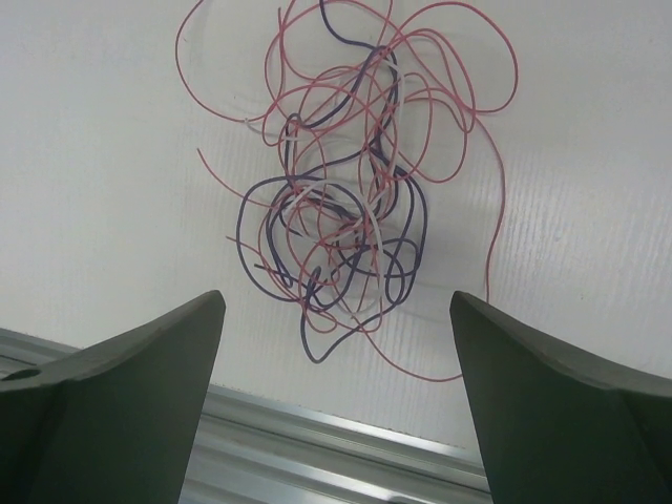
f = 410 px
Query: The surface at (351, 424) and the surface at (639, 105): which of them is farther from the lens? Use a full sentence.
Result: Comparing how far the surface at (351, 424) and the surface at (639, 105) are from the camera, the farther is the surface at (351, 424).
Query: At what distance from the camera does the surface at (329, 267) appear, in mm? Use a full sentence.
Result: From the viewpoint of this photo, the surface at (329, 267) is 257 millimeters away.
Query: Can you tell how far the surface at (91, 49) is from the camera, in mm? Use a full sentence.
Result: From the lens, the surface at (91, 49) is about 278 millimeters away.
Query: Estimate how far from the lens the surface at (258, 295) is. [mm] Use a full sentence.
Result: The surface at (258, 295) sits 271 millimeters from the camera.
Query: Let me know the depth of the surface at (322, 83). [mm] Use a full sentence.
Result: Along the camera's viewing axis, the surface at (322, 83) is 244 millimeters out.
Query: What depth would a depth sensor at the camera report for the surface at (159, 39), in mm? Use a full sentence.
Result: In this image, the depth of the surface at (159, 39) is roughly 266 millimeters.
